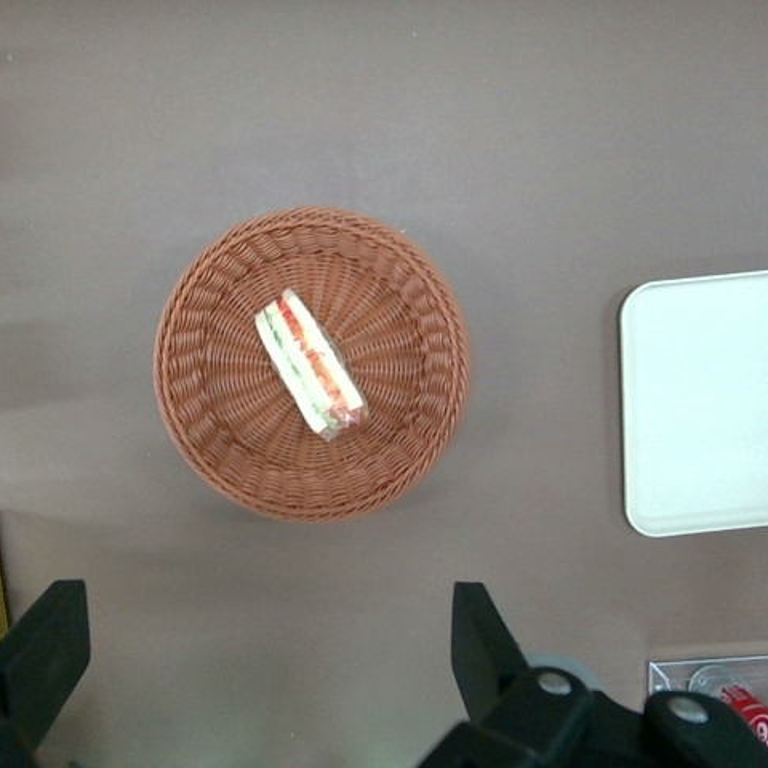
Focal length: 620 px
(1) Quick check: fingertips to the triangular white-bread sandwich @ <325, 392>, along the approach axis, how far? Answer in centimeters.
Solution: 35.4 cm
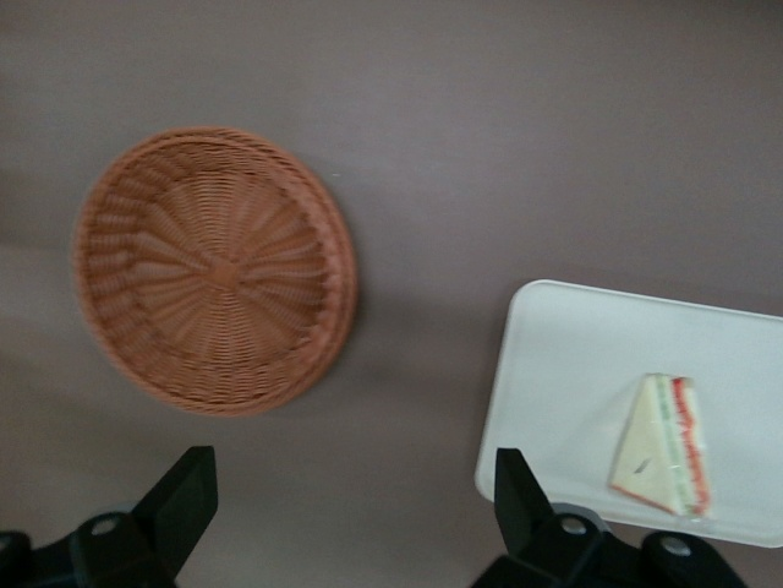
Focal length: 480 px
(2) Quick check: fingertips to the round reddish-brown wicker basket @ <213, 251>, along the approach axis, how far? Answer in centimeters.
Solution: 36.1 cm
